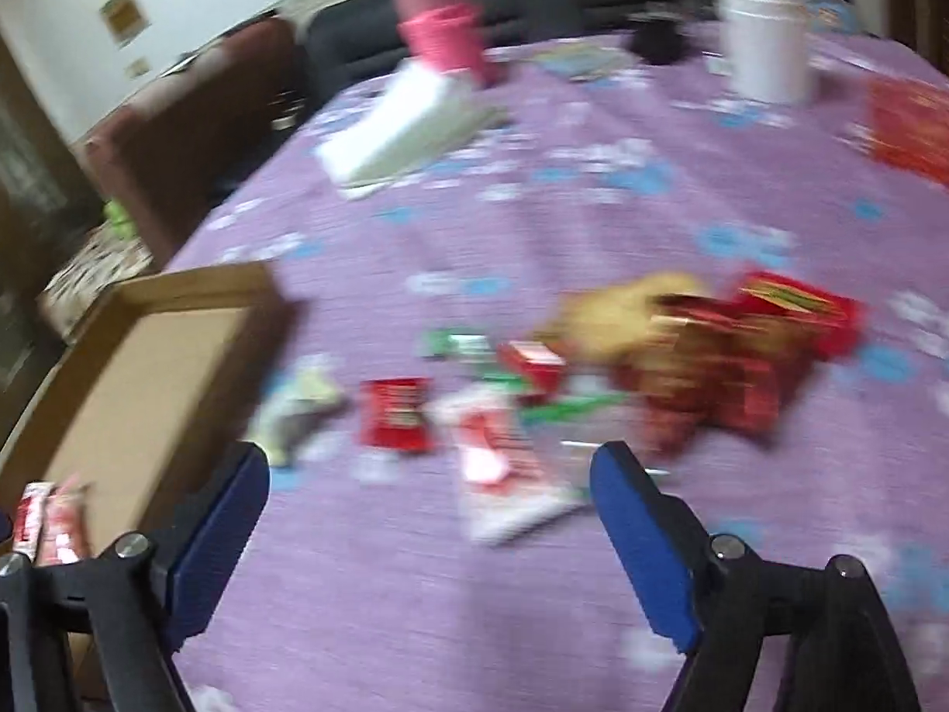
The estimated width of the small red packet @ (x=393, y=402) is 3 cm.
